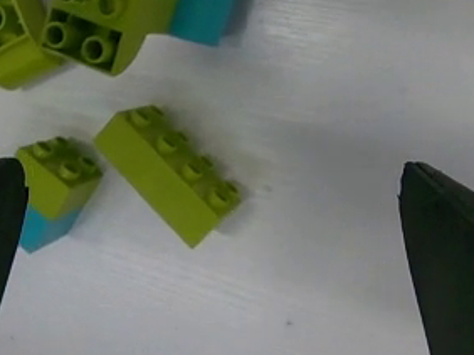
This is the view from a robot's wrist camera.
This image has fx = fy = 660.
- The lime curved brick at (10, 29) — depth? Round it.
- 12 in or so.
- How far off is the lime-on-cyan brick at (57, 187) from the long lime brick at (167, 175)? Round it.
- Straight line: 2 in.
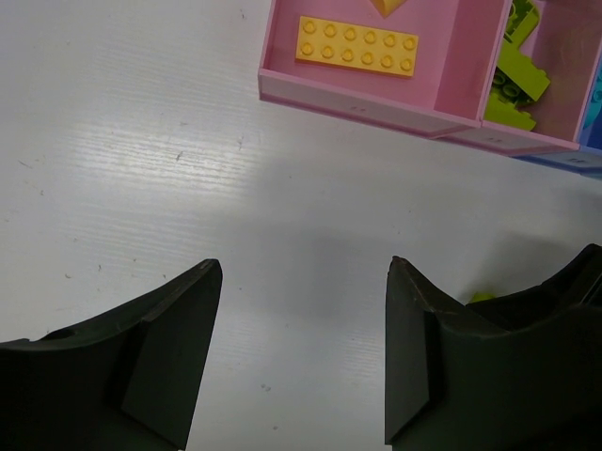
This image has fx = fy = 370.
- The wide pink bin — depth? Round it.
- 9 in or so.
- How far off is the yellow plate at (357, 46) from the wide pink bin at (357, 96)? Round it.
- Straight line: 3 in.
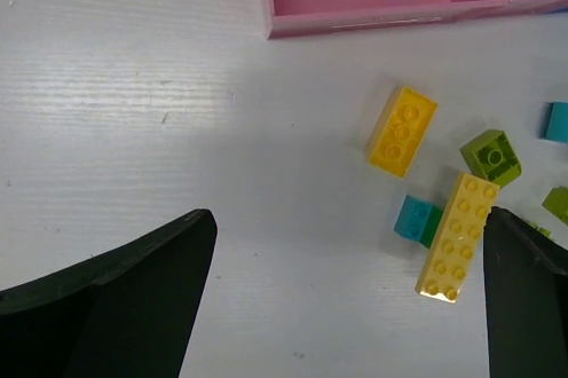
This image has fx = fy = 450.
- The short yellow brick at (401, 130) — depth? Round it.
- 13 in or so.
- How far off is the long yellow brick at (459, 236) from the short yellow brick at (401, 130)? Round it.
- Straight line: 4 in.
